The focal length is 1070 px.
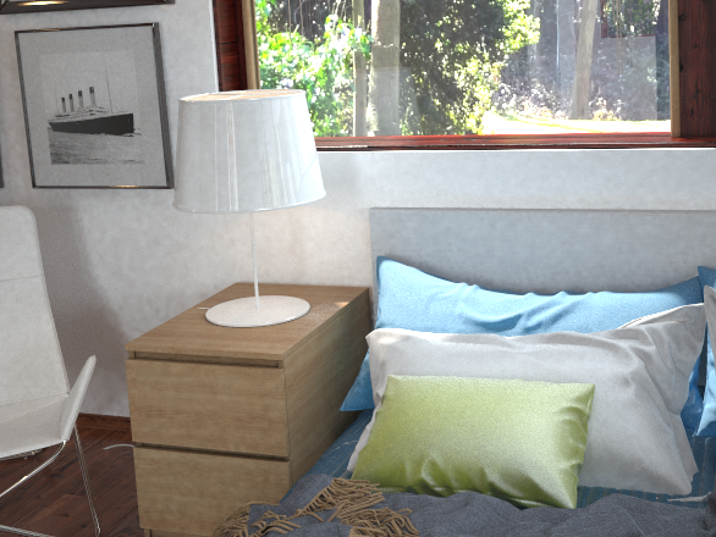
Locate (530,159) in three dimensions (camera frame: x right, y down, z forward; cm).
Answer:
(47, -30, 286)

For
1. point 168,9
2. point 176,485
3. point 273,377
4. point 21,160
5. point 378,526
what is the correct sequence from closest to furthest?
point 378,526 < point 273,377 < point 176,485 < point 168,9 < point 21,160

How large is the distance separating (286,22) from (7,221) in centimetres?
100

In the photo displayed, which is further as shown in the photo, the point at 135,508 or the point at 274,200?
the point at 135,508

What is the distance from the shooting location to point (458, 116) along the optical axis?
3.04 m

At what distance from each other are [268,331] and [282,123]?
1.72ft

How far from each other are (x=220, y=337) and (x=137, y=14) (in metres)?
1.10

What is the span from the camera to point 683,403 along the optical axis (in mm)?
2396

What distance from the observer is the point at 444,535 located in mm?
1806

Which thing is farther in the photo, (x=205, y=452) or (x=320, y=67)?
(x=320, y=67)

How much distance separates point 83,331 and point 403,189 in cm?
121

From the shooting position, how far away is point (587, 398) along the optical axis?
2278mm

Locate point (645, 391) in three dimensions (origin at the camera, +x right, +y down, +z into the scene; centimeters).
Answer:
(62, 26, 232)

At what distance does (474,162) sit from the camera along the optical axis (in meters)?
2.91

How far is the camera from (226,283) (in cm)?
328

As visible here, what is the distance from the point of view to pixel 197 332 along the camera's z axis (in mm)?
2750

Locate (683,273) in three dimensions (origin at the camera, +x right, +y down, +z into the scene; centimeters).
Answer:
(84, 1, 275)

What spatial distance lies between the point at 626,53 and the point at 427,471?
131 cm

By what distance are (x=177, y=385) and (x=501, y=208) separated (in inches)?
38.6

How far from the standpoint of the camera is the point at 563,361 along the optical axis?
2.37 m

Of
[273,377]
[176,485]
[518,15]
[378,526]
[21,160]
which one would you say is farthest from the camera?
[21,160]

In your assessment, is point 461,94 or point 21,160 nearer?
point 461,94

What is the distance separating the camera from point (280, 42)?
3176 mm
